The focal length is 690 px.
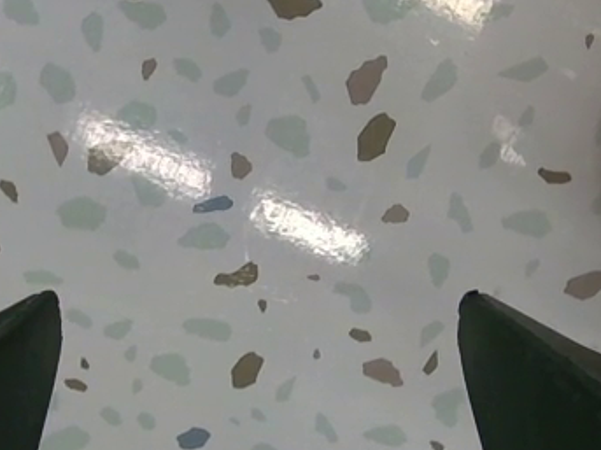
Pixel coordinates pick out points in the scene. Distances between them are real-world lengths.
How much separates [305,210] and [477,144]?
0.07 meters

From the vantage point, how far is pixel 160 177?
275 millimetres

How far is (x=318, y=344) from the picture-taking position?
30.8 cm

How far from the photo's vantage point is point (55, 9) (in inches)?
9.76

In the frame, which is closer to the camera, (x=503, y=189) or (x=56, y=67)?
(x=56, y=67)

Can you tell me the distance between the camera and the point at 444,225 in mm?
289

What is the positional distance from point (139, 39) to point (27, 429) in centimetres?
16.8

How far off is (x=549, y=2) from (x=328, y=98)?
0.09 m

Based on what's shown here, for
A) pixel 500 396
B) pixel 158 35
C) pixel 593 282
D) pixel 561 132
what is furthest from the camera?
pixel 593 282

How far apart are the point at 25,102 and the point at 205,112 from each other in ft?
0.23

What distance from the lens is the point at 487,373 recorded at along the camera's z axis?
13.5cm

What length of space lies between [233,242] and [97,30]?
0.10 m

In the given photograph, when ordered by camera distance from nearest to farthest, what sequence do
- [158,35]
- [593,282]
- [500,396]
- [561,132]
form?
[500,396]
[158,35]
[561,132]
[593,282]

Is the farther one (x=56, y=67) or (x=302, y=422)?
(x=302, y=422)

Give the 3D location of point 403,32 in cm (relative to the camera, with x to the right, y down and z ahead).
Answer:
(3.8, -7.2, 25.9)

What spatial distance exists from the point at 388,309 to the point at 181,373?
9.7 cm

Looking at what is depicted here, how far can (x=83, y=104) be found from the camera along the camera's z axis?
0.26 metres

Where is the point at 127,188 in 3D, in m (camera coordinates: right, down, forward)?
(-0.070, -0.015, 0.275)

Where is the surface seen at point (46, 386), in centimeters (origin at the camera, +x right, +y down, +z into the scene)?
(-5.1, 3.2, 13.6)

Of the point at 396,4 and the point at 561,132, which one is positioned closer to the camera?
the point at 396,4

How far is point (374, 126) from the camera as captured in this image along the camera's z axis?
10.70 inches

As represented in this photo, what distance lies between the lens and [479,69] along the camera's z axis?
0.871ft

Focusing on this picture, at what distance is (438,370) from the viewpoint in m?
0.32
